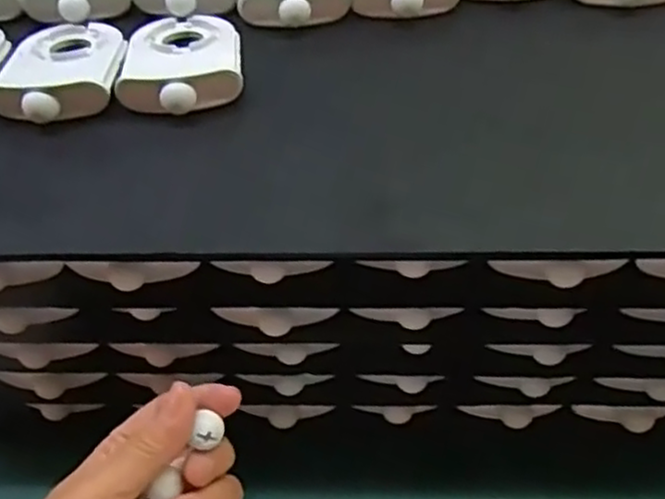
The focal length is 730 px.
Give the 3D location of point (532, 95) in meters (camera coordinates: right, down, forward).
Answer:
(0.092, -0.070, 0.353)

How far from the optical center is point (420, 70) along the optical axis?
1.213 feet

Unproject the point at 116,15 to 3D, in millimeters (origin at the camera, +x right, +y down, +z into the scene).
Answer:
(-122, -131, 420)

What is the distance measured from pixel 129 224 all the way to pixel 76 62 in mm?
123

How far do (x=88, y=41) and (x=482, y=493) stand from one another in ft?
1.020

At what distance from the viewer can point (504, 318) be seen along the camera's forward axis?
32.9 cm

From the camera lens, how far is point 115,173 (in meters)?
0.321

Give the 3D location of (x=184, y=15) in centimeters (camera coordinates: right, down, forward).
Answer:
(-8.1, -12.7, 40.9)

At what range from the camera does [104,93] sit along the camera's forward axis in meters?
0.351

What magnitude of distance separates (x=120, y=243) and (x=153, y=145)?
63 millimetres

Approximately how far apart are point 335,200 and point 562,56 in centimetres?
15.6

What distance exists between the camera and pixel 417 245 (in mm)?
298

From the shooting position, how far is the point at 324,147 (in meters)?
0.326

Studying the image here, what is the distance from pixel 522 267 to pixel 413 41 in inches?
5.86

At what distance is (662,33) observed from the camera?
0.396 metres

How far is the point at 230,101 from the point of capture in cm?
35.7

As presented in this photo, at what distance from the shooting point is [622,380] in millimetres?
359
